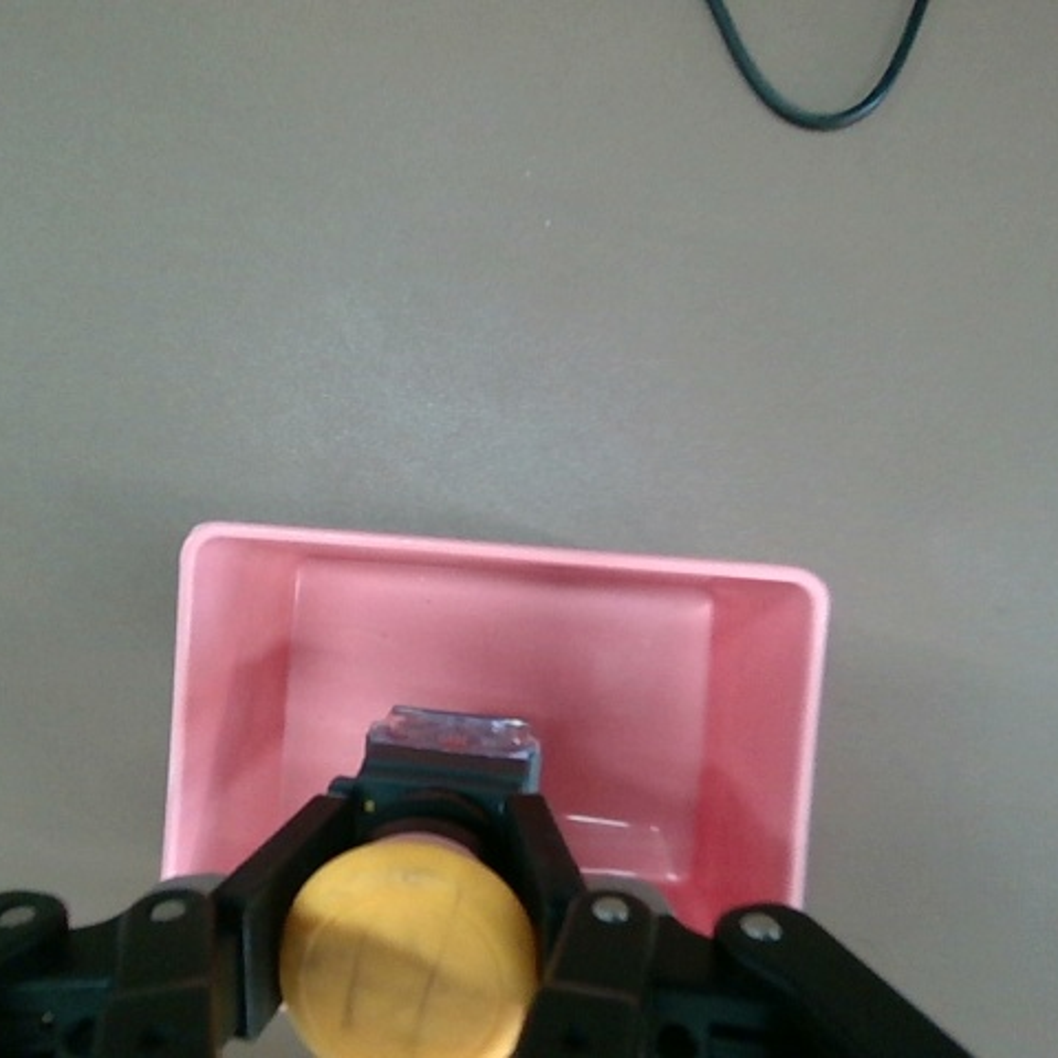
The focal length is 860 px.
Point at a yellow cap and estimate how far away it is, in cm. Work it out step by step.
Position in the image: (406, 942)
Endpoints: (283, 947), (534, 947)
Apparent size = 534 - 283 = 251 px
Actual size ~ 3.6 cm
Distance from the camera = focal length * actual size / apparent size = 860 * 3.6 / 251 = 12.3 cm
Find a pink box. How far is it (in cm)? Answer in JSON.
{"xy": [662, 677], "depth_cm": 25.2}
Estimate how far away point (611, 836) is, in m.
0.252
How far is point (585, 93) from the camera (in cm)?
25.5
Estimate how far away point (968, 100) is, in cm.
25.2
